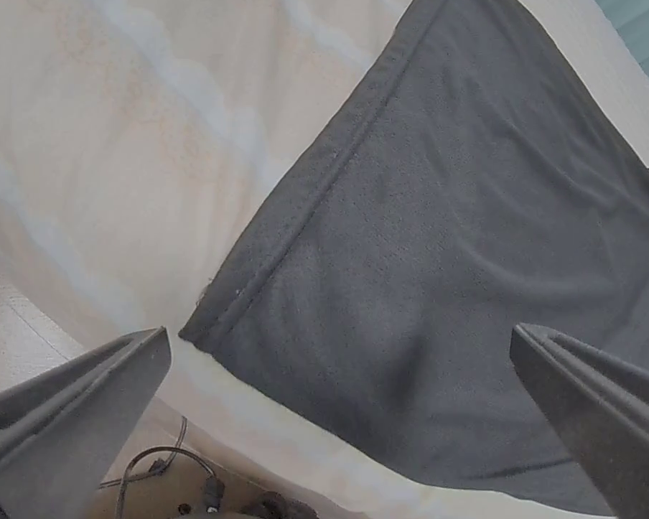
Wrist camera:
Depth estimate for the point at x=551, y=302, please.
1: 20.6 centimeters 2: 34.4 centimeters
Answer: 1: 20.6 centimeters
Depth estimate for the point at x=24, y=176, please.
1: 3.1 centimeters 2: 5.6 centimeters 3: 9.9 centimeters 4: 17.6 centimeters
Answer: 3: 9.9 centimeters
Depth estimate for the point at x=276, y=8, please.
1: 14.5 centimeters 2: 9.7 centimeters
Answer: 1: 14.5 centimeters
